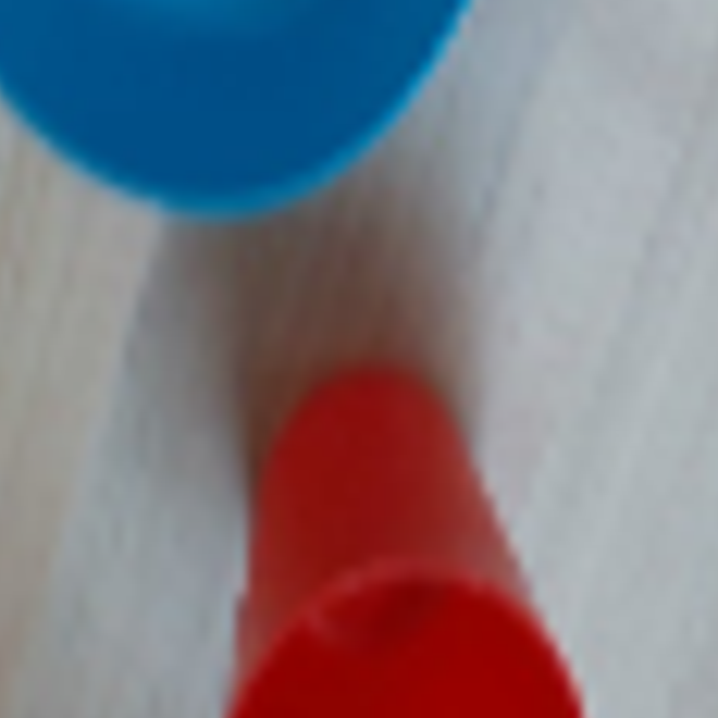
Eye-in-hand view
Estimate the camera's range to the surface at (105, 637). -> about 435 millimeters
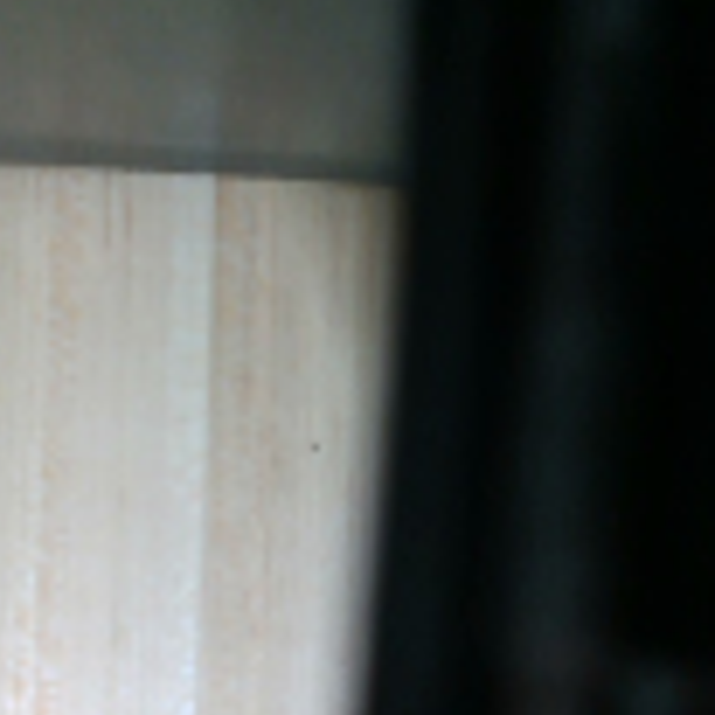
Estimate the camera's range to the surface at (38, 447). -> about 172 millimeters
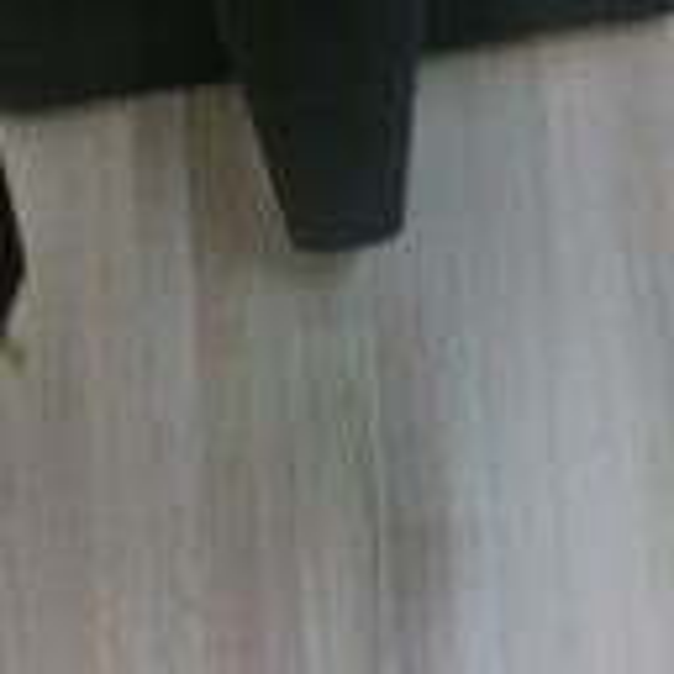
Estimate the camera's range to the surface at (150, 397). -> about 227 millimeters
